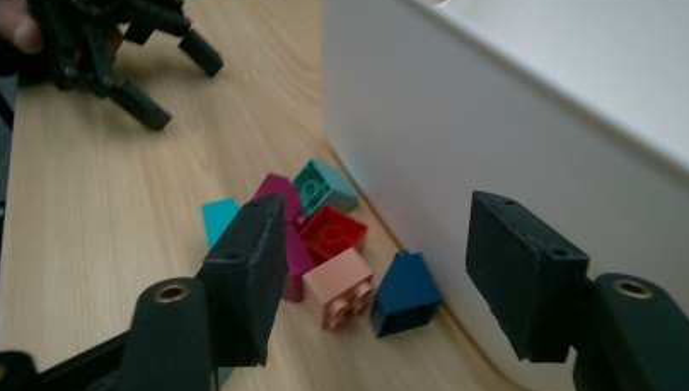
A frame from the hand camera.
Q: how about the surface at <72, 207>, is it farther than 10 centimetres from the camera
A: Yes.
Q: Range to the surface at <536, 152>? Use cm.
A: 11.6 centimetres.
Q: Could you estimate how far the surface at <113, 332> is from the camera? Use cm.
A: 19.3 centimetres.
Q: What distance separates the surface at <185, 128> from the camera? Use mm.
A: 304 millimetres.
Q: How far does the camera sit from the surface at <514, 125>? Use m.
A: 0.120 metres.
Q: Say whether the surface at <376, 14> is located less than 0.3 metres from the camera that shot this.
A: Yes.
